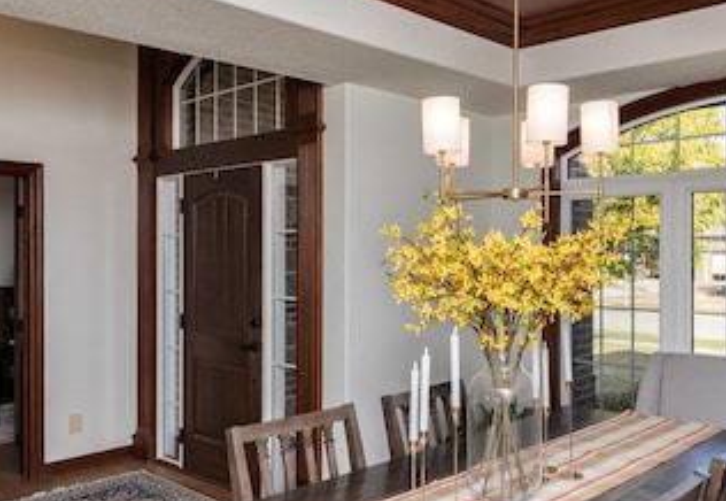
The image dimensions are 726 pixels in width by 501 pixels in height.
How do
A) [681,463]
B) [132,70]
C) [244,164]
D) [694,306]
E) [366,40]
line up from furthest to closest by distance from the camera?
[132,70] → [244,164] → [694,306] → [366,40] → [681,463]

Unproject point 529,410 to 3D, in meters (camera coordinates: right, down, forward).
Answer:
(0.49, 0.47, 2.20)

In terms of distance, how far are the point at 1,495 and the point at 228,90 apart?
2842mm

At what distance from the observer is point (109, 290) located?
5.50 meters

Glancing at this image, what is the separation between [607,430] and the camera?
300 centimetres

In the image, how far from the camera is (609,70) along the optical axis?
3653 millimetres

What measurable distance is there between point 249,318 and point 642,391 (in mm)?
2322

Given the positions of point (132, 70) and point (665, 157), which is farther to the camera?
point (132, 70)

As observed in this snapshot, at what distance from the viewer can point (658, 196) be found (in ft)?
13.5

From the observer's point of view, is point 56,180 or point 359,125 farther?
point 56,180

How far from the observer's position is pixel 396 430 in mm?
2705

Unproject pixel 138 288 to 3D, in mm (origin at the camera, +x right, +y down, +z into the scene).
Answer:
(-1578, 279, 5504)

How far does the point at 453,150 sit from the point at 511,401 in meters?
0.77

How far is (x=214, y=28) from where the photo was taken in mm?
2997

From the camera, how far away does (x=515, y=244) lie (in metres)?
2.02

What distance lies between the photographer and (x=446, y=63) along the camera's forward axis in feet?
11.8

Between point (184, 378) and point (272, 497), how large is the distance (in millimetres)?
3115

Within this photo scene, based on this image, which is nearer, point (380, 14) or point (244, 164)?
point (380, 14)

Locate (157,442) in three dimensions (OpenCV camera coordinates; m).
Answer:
(-1.44, 1.35, 5.38)

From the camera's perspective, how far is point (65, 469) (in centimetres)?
514

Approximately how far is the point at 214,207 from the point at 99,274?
3.63 ft

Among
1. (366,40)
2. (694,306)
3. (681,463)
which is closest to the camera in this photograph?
(681,463)

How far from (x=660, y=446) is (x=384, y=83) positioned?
222cm
